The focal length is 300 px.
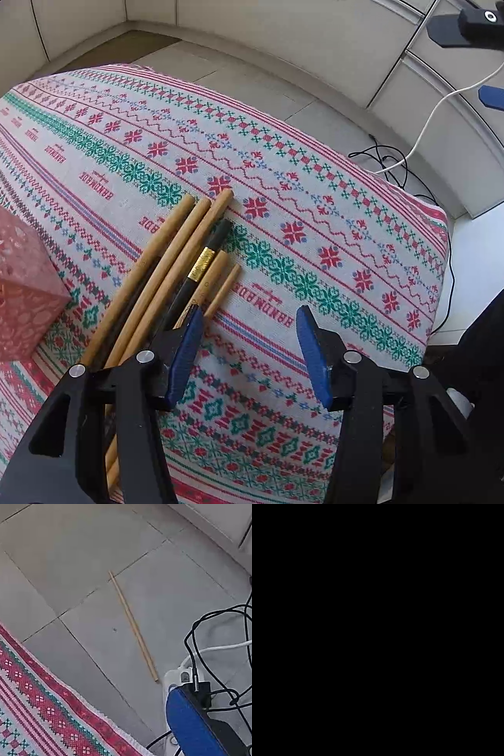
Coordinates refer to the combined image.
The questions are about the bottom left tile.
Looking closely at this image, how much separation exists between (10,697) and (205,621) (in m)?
0.424

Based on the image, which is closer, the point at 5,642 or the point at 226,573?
the point at 5,642

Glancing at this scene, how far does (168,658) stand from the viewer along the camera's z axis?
21.05 inches

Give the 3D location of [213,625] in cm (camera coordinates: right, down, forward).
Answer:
(17.3, -0.6, 56.2)

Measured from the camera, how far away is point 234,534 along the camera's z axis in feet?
1.695

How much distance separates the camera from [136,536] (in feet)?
2.084

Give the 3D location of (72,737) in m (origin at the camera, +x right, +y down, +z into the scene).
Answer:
(-0.040, 0.088, 0.227)

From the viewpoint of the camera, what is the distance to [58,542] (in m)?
0.620

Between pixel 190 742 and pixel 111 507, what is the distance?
65.8cm

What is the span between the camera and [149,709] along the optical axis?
19.62 inches

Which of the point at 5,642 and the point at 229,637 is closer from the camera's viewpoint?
the point at 5,642

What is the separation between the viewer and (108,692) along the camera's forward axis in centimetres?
50.5

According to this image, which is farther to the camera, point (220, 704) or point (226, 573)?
point (226, 573)

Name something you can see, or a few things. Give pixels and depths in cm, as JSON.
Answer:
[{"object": "lone chopstick", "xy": [134, 625], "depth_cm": 55.5}, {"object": "floor", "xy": [55, 525], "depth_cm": 64.0}]

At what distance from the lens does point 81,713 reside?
25.2 cm

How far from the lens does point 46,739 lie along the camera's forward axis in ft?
0.720

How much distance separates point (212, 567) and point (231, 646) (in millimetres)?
194

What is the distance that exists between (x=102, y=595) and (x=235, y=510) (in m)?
0.303
